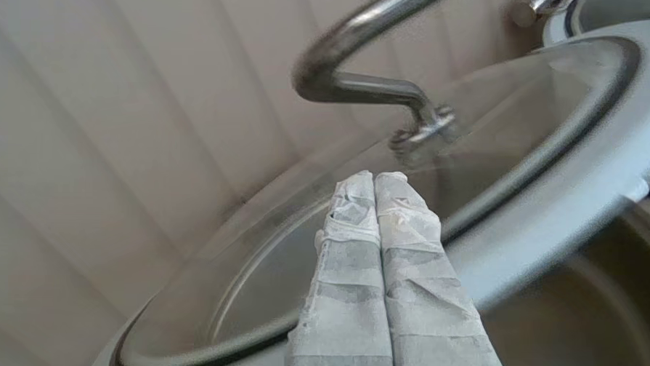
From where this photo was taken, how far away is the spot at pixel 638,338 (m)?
0.300 m from the camera.
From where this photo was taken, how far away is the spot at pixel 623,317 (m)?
About 0.315 m from the camera.
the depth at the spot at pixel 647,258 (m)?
Approximately 0.279 m.
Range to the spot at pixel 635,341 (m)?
Depth: 0.302 m.
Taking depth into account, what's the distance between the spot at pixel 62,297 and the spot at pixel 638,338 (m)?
Roughly 0.438 m in a straight line.
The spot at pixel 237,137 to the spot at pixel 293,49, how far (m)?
About 0.093 m apart.
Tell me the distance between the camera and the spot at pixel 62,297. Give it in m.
The spot at pixel 62,297 sits about 0.388 m away.
